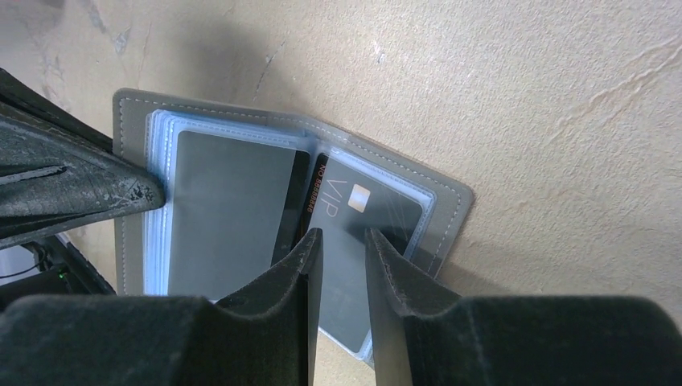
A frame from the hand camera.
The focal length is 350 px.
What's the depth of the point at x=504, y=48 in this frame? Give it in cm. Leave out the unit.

11.4

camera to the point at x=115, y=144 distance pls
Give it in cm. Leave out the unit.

13.6

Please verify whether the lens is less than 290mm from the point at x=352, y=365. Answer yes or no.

yes

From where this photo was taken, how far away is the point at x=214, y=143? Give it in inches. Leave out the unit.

5.5

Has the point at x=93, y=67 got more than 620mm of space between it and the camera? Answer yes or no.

no

